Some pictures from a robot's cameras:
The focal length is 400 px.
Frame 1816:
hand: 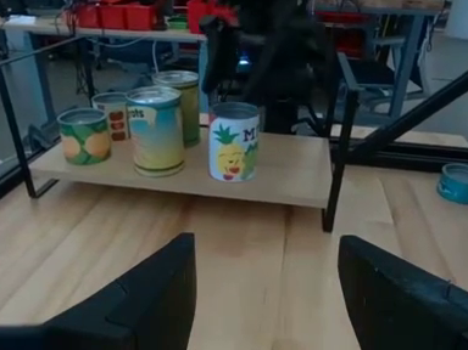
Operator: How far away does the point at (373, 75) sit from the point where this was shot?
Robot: approximately 2508 mm
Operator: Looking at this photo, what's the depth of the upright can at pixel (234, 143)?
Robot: approximately 473 mm
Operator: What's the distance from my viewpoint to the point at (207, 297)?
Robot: approximately 390 mm
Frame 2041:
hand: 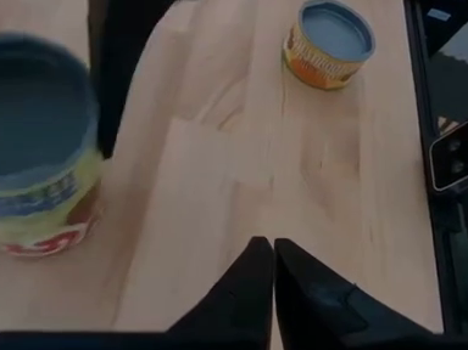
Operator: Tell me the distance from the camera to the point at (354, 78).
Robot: approximately 336 mm
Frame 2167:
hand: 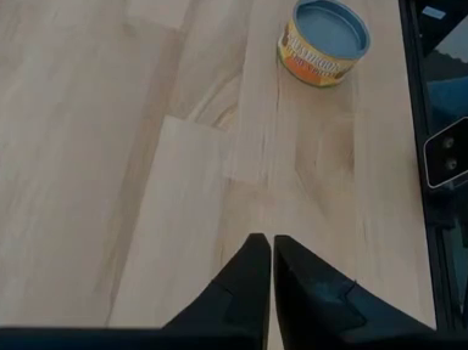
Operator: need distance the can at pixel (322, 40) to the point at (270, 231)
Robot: approximately 152 mm
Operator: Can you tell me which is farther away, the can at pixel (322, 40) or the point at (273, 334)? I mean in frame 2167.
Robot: the can at pixel (322, 40)
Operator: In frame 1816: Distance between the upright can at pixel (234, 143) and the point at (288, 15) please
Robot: approximately 155 mm
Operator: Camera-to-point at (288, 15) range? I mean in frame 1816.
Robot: approximately 444 mm
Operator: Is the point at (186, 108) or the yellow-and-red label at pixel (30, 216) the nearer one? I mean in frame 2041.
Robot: the yellow-and-red label at pixel (30, 216)
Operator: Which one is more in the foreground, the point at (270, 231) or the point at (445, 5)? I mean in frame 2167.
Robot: the point at (270, 231)
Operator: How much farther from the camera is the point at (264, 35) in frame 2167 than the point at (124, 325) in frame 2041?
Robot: 128 mm
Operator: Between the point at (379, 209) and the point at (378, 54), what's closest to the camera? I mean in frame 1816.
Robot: the point at (379, 209)
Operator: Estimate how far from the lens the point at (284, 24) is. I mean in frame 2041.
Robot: approximately 342 mm
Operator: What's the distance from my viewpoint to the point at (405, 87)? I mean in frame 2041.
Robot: approximately 350 mm
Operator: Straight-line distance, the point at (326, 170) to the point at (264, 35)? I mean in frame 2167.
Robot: approximately 127 mm
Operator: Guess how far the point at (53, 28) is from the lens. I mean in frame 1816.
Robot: approximately 2320 mm
